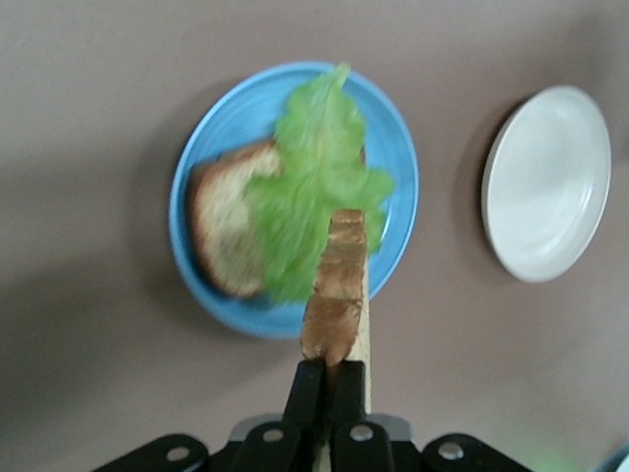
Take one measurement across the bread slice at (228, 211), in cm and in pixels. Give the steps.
True span ≈ 9.8 cm
Opposite edges: (217, 288), (238, 149)
Span in the image = √((238 - 217)² + (288 - 149)²) = 141 px
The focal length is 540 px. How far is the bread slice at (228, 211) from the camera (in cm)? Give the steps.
Distance = focal length × true span / span in the image = 540 × 9.8 / 141 = 37.5 cm
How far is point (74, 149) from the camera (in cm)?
32.6
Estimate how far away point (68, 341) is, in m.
0.34
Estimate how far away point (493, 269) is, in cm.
56.7
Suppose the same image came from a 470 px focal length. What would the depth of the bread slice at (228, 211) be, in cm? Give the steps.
Distance = focal length × true span / span in the image = 470 × 9.8 / 141 = 32.7 cm
